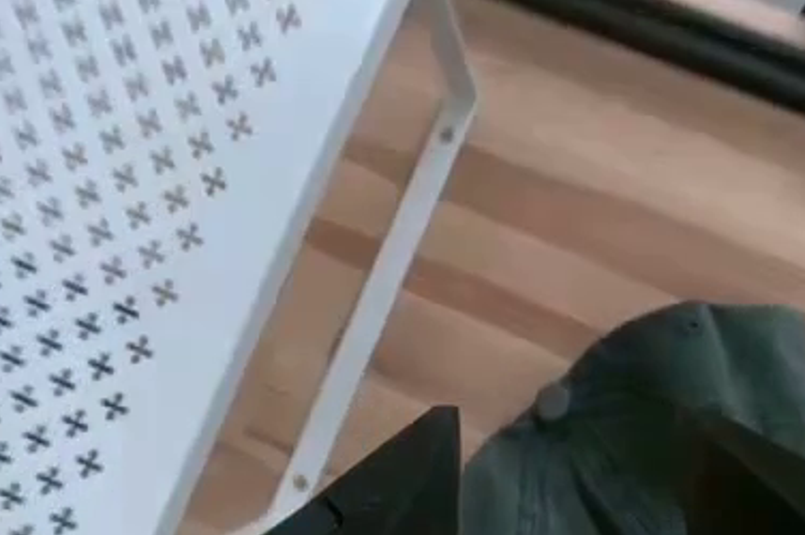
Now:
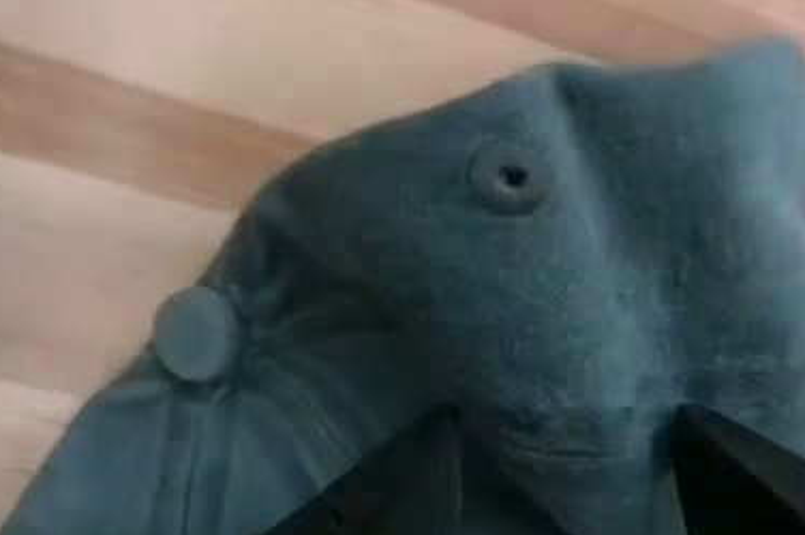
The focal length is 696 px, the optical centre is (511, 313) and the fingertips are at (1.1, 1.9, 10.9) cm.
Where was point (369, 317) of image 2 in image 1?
[626, 406]
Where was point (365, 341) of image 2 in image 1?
[620, 420]
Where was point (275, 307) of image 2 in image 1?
[587, 393]
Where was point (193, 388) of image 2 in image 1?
[543, 428]
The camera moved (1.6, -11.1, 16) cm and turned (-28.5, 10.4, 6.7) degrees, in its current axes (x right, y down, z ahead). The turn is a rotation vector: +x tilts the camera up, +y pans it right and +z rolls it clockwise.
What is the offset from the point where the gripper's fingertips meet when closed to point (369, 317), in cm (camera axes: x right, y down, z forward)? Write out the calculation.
Match in image 1: (626, 406)
Lens distortion: small
With the camera's turn undone = (626, 406) rotated by (28.5, -10.4, -6.7) degrees = (489, 41)
Disparity in y = 41 - 317 = -276 px
Pixels from centre = 41 - 313 = -272 px
Depth = (focal length × move down - pixels from centre × move ahead) / disparity = (696 × (-11.1) - (-272) × 16) / (-276) = (-7725.6 - (-4352)) / (-276) = -3373.6 / (-276) = 12.2 cm
Right of the camera = (x - centre x) × depth / focal length = (369 - 511) × 12.2 / 696 = -2.5 cm
Down from the camera = (y - centre y) × depth / focal length = (317 - 313) × 12.2 / 696 = 0.1 cm
From the fingertips = (right, down, depth) - fingertips = (-2.5, 0.1, 12.2) - (1.1, 1.9, 10.9) = (-3.6, -1.8, 1.3) cm
Would closing now pinch that exact spot? no
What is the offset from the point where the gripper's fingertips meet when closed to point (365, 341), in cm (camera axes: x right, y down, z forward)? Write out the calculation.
Match in image 1: (620, 420)
Lens distortion: small
With the camera's turn undone = (620, 420) rotated by (28.5, -10.4, -6.7) degrees = (484, 57)
Disparity in y = 57 - 341 = -284 px
Pixels from centre = 57 - 313 = -256 px
Depth = (focal length × move down - pixels from centre × move ahead) / disparity = (696 × (-11.1) - (-256) × 16) / (-284) = (-7725.6 - (-4096)) / (-284) = -3629.6 / (-284) = 12.8 cm
Right of the camera = (x - centre x) × depth / focal length = (365 - 511) × 12.8 / 696 = -2.7 cm
Down from the camera = (y - centre y) × depth / focal length = (341 - 313) × 12.8 / 696 = 0.5 cm
From the fingertips = (right, down, depth) - fingertips = (-2.7, 0.5, 12.8) - (1.1, 1.9, 10.9) = (-3.8, -1.4, 1.9) cm
Would closing now pinch that exact spot? no
